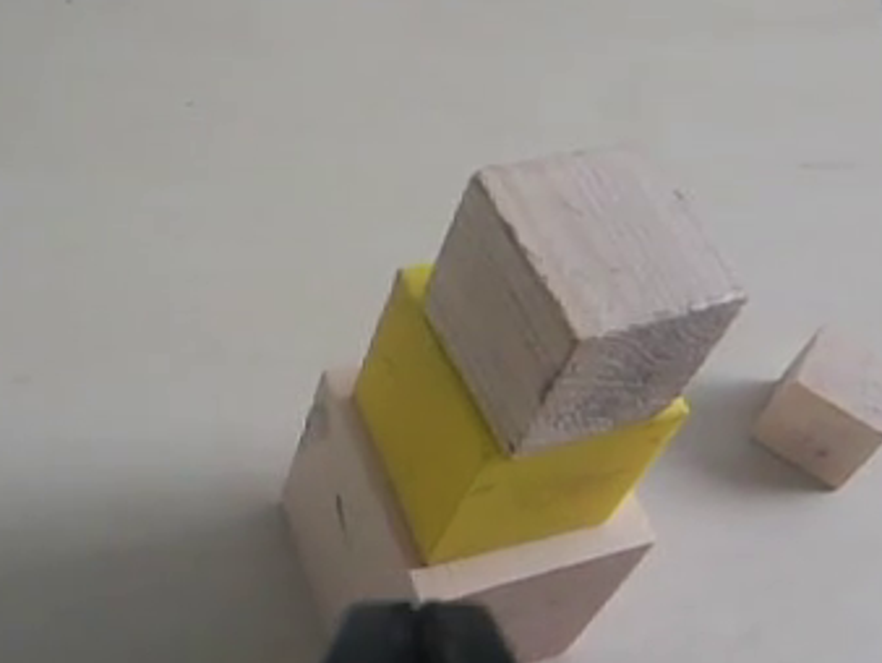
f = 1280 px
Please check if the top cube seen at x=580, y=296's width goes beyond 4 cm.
Yes
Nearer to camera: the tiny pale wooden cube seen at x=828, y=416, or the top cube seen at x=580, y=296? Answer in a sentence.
Of the two, the tiny pale wooden cube seen at x=828, y=416 and the top cube seen at x=580, y=296, the one nearest the camera is the top cube.
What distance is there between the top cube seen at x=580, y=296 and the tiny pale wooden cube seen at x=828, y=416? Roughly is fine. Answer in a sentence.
The estimated distance from the tiny pale wooden cube seen at x=828, y=416 to the top cube seen at x=580, y=296 is 25 cm.
